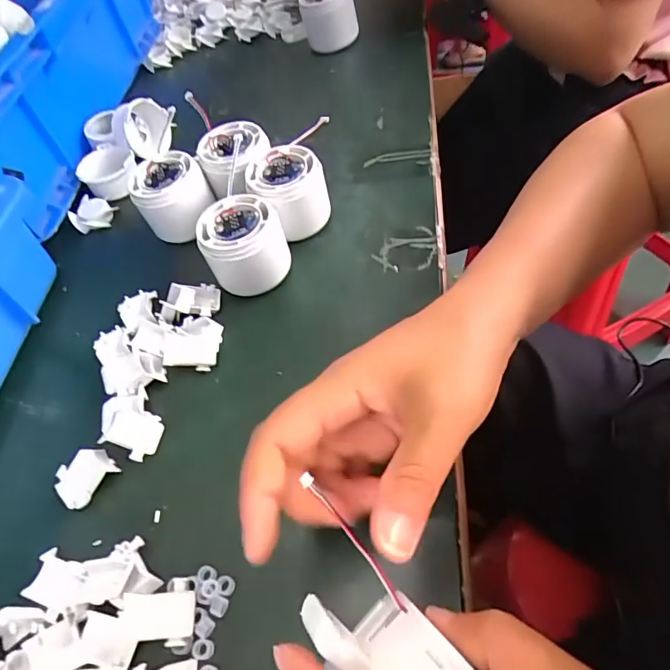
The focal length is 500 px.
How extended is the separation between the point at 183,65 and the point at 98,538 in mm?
549

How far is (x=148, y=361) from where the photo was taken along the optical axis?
0.337m

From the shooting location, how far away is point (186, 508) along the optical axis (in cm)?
29.0

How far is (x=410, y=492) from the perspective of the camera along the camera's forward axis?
181mm

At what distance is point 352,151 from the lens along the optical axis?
1.449 ft

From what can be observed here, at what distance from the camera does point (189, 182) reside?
0.379 metres

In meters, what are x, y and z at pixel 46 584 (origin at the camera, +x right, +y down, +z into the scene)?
(-0.152, 0.131, 0.261)

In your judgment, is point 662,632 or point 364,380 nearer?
point 364,380

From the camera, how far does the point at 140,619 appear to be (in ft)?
0.807

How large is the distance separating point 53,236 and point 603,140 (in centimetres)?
42.8

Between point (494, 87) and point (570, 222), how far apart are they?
64.1cm

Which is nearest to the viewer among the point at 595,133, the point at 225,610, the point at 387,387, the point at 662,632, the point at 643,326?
the point at 387,387

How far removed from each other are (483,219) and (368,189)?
58.3 cm

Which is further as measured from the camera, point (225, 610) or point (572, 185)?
point (572, 185)

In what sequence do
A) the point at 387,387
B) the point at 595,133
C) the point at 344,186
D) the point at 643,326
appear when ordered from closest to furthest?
the point at 387,387 < the point at 595,133 < the point at 344,186 < the point at 643,326

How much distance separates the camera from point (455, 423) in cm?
19.4

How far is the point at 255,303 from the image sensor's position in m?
0.370

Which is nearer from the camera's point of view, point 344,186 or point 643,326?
point 344,186

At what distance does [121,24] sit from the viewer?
22.15 inches

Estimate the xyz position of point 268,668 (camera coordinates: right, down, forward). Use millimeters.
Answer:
(-31, 157, 234)

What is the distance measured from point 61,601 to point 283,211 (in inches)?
10.59

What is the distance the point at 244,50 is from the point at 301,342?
0.421m

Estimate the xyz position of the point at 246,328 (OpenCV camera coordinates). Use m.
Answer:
(-0.064, -0.005, 0.360)
